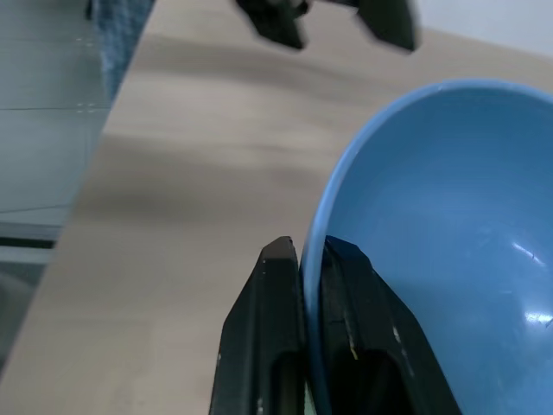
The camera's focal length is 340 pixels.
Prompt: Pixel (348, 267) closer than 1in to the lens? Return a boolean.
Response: False

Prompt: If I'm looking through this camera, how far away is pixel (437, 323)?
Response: 4.6in

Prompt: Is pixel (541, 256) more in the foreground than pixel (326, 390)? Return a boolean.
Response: False

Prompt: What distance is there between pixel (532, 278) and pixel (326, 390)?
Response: 4.2in

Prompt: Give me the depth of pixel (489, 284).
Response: 4.9in

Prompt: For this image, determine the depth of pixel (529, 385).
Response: 4.6in

